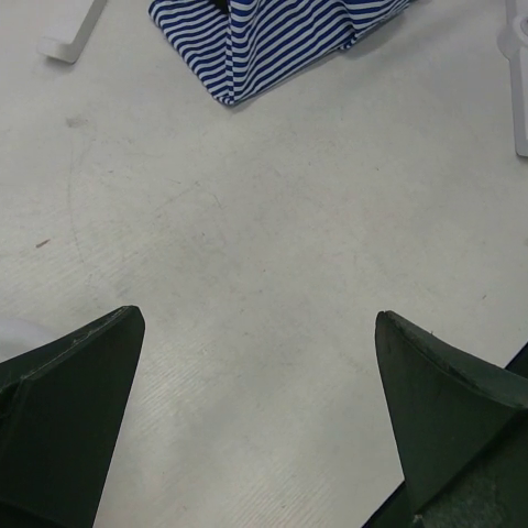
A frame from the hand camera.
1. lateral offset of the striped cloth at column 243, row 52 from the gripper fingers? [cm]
My estimate is 2.5 centimetres left.
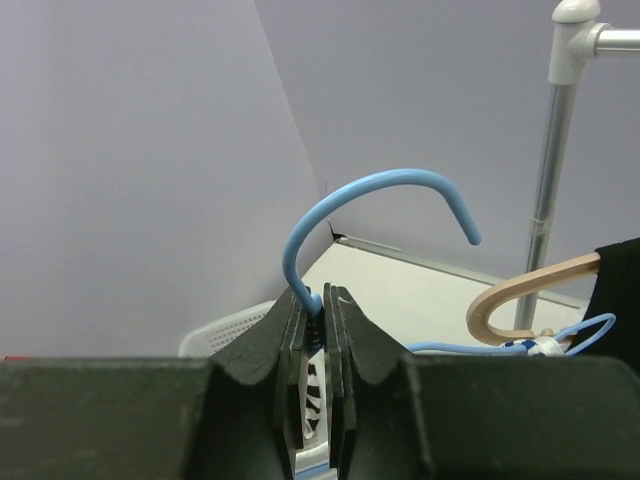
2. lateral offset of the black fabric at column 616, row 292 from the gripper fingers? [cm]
My estimate is 21.9 centimetres right.
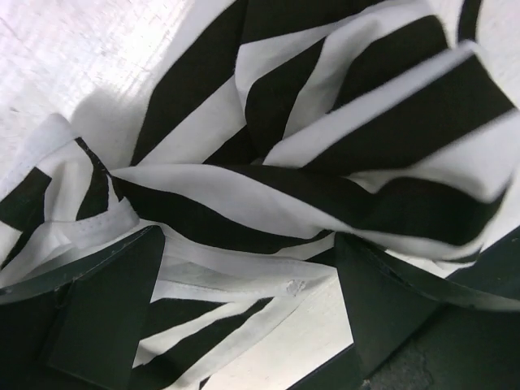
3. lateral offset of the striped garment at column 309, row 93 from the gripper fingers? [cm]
My estimate is 2.5 centimetres right.
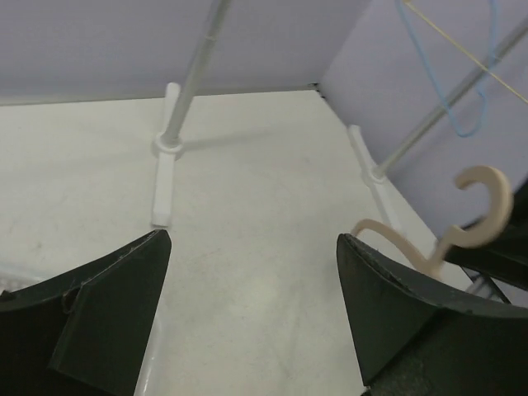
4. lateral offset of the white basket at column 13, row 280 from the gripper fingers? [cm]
My estimate is 32.1 centimetres left.
